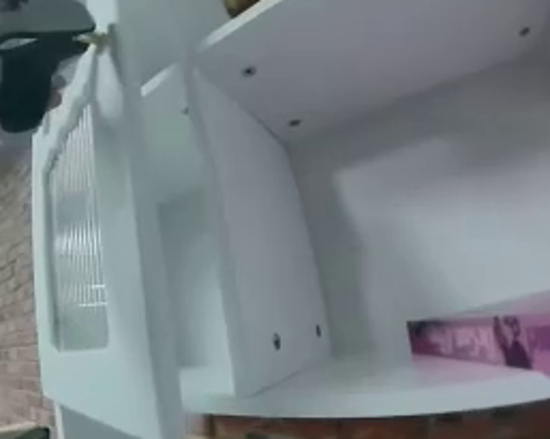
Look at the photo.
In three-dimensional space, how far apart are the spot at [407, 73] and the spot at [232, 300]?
35.8 centimetres
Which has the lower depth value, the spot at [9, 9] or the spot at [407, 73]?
the spot at [9, 9]
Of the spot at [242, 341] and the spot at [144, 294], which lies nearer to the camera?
the spot at [144, 294]
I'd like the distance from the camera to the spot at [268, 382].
24.0 centimetres
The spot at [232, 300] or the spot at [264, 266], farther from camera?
the spot at [264, 266]
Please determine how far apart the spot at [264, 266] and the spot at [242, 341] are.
8.5 centimetres
